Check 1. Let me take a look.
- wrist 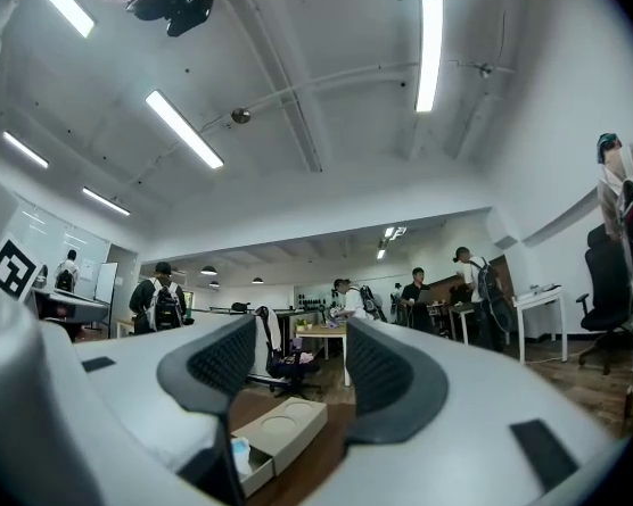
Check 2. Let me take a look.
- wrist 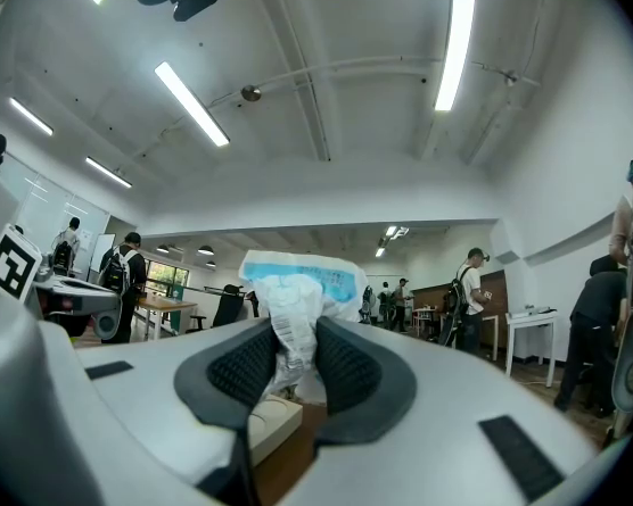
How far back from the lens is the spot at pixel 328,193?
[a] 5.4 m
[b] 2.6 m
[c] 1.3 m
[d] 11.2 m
b
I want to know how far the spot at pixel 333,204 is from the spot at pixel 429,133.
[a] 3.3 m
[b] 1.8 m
b
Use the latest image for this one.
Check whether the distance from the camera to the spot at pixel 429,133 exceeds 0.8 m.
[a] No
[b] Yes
b
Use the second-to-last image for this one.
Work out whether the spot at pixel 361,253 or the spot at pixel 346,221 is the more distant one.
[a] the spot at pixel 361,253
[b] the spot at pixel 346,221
a
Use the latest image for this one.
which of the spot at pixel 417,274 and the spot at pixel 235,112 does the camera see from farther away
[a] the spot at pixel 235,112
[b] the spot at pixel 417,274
b
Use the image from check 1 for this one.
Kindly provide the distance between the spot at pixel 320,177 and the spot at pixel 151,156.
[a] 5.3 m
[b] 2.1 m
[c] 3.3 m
c
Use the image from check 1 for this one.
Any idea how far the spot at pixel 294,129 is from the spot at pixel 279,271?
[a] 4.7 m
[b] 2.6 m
a
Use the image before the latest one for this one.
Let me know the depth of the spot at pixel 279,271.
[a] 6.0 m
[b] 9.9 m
a
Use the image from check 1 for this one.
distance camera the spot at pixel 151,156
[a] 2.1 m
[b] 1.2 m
a
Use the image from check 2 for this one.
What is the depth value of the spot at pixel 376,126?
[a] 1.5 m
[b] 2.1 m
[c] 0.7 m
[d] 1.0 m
b
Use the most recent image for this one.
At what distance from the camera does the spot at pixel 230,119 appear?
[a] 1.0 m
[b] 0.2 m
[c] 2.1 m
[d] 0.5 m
c
